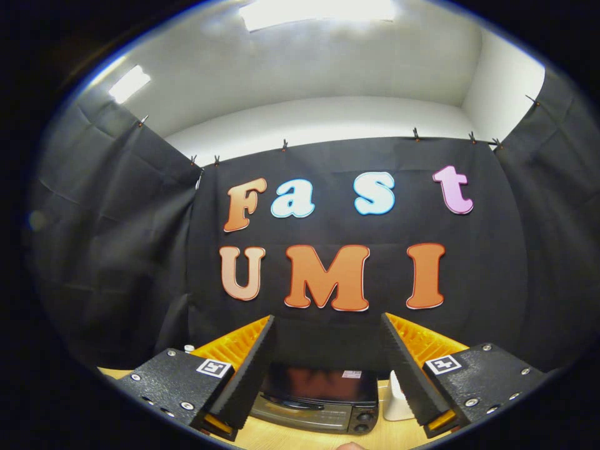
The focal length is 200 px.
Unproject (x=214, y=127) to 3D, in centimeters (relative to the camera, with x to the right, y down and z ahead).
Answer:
(-124.5, -156.8, 239.5)

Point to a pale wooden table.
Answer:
(307,437)

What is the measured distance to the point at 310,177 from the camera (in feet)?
3.175

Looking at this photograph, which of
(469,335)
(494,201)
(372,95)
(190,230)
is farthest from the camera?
(372,95)

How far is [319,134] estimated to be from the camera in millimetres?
1864

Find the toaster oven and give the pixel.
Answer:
[317, 397]

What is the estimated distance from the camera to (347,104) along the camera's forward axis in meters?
1.961

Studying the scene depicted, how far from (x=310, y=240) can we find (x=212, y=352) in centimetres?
75.9

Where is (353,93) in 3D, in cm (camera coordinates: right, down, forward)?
(57.1, -184.9, 193.2)

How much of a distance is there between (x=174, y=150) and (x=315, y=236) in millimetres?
1137

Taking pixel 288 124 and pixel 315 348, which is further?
pixel 288 124

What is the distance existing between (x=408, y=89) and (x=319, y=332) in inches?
112.42

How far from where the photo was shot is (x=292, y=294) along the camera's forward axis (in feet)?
2.552

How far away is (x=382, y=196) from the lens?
2.638ft

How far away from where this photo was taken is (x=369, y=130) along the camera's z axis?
1750mm

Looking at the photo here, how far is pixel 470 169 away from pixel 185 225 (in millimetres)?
1597

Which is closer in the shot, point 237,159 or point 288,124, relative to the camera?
point 237,159

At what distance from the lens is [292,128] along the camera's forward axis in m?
1.979

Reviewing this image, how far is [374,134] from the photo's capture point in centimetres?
172.5
